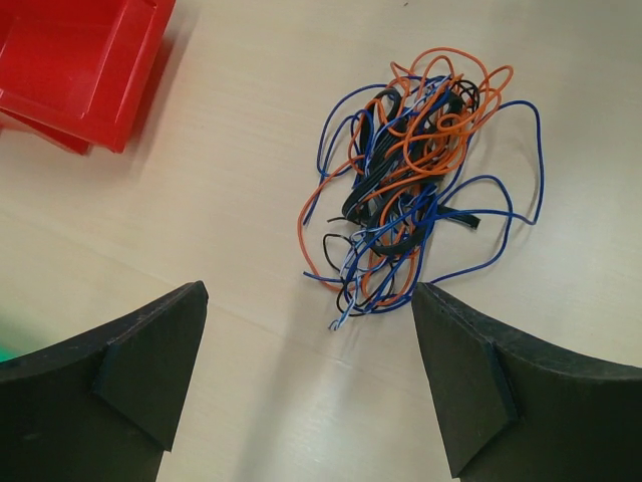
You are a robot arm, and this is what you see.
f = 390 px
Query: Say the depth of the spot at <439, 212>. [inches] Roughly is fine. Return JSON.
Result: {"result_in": 9}
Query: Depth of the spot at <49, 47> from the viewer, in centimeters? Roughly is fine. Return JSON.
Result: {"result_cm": 32}
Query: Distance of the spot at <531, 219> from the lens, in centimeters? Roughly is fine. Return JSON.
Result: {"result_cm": 22}
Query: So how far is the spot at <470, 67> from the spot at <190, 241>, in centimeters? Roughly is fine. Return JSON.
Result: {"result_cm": 21}
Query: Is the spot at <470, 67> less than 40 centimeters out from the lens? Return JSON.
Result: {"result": true}
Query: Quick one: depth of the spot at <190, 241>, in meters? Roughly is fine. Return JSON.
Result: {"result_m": 0.26}
